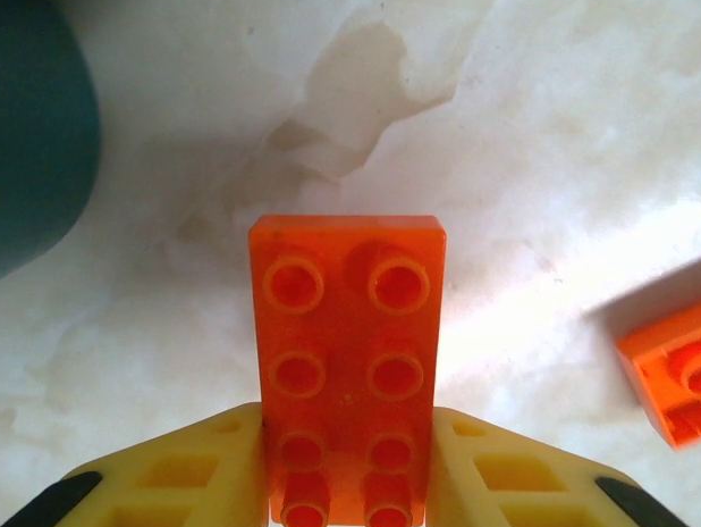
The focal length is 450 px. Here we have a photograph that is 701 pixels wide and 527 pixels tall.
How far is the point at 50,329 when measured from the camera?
0.433 ft

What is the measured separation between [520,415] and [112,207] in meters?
0.131

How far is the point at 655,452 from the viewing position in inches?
5.35

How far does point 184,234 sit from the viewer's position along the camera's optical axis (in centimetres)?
12.1

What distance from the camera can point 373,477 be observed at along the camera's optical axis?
8.4 cm

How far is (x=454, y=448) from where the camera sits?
7.2cm

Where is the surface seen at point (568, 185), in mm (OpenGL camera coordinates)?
(55, 20, -112)

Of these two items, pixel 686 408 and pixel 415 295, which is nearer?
pixel 415 295

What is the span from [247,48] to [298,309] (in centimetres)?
7.0

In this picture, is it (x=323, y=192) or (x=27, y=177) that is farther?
(x=323, y=192)

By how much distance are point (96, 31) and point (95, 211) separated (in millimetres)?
45

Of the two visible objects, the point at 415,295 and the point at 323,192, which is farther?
the point at 323,192

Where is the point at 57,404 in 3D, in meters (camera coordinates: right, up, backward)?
(-0.094, -0.045, -0.141)

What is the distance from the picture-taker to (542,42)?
0.103 m

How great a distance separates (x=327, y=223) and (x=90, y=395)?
11.2 centimetres

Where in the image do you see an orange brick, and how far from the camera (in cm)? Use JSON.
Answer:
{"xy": [347, 342], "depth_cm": 7.6}

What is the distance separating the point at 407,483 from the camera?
0.276ft

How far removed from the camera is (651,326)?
11.9cm
